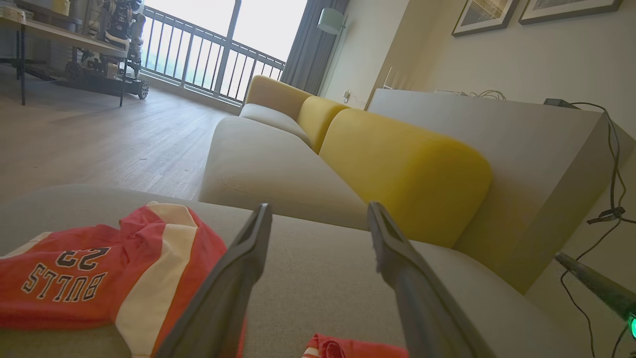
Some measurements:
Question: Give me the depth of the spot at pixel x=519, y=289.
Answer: 34.2 in

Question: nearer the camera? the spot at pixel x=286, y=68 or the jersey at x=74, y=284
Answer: The jersey at x=74, y=284

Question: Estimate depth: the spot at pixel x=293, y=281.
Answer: 13.6 in

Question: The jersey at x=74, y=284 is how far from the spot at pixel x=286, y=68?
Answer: 151.1 in

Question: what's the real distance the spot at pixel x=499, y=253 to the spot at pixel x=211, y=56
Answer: 158.7 in

